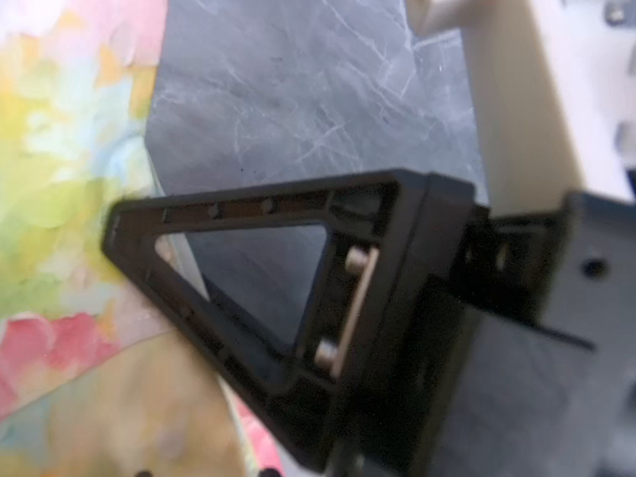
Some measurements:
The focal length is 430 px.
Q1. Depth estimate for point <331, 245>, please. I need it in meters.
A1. 0.100

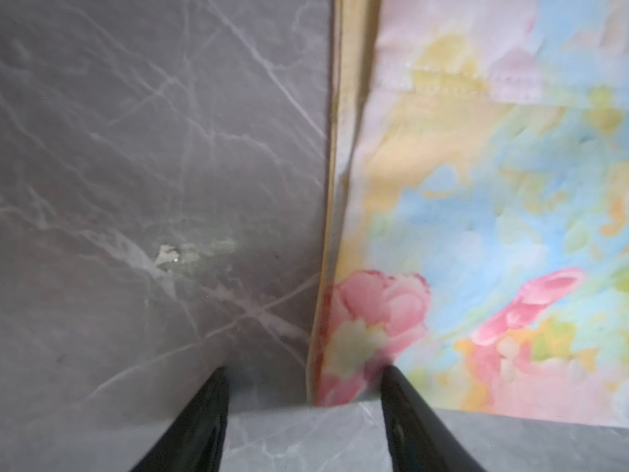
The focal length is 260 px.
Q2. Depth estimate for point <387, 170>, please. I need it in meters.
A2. 0.079

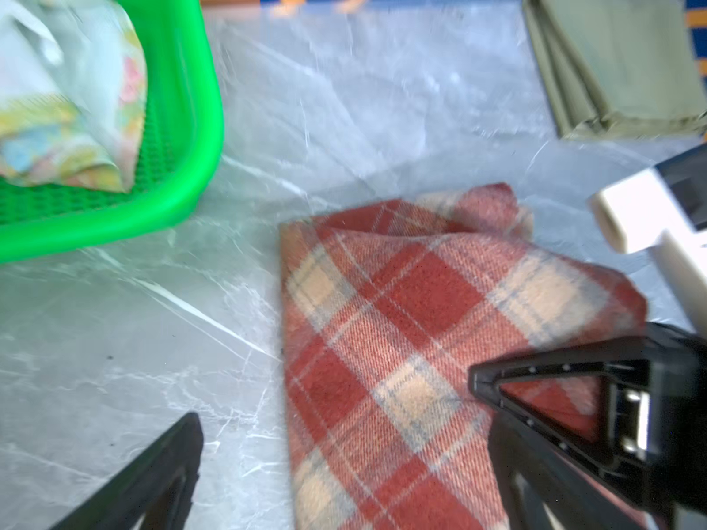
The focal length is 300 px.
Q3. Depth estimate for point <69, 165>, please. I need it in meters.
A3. 0.213

